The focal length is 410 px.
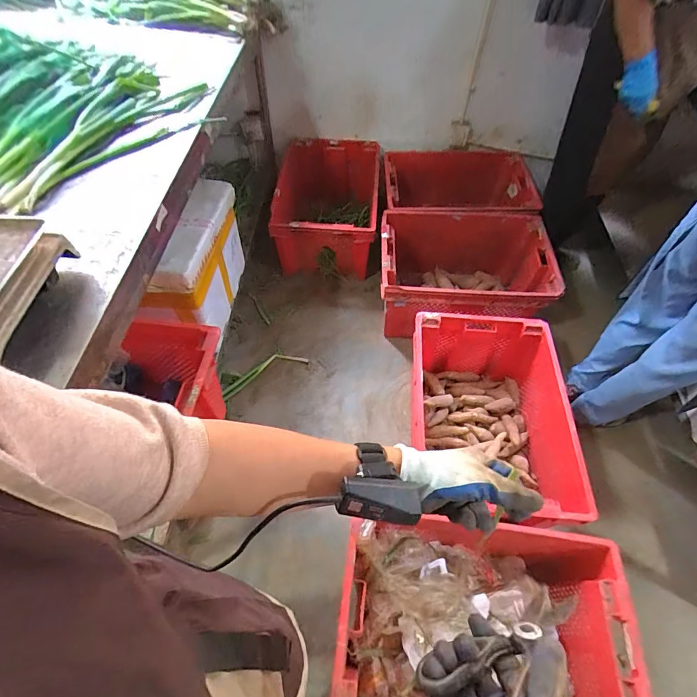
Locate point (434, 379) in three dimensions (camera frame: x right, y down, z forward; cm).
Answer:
(31.2, 11.5, 149.9)

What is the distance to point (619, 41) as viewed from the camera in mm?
1101

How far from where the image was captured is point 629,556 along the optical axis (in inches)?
49.89

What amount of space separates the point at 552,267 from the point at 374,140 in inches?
46.87

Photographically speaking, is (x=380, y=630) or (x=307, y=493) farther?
(x=380, y=630)

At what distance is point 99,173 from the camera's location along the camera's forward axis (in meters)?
0.98

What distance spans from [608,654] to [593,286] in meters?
1.65

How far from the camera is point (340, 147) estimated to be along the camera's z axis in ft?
7.59

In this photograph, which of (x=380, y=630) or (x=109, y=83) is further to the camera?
(x=109, y=83)

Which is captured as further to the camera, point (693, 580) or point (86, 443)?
point (693, 580)

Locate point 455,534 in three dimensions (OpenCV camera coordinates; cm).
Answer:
(28.6, 50.2, 109.1)

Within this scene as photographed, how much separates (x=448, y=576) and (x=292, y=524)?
472 mm

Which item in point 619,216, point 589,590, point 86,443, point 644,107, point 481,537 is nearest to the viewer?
point 86,443

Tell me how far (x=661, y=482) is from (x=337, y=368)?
1164 mm

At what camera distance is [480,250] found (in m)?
1.88

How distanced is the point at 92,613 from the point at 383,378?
1456 mm

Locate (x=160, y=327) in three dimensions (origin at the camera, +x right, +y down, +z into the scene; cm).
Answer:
(-53.0, -5.7, 114.2)

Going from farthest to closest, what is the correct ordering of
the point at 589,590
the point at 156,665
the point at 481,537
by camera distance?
the point at 481,537, the point at 589,590, the point at 156,665

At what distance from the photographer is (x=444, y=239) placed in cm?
185.4

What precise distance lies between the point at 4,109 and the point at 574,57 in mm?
1790

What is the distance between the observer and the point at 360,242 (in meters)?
1.85

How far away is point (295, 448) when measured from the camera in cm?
37.1

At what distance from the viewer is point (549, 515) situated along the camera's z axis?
40.67 inches
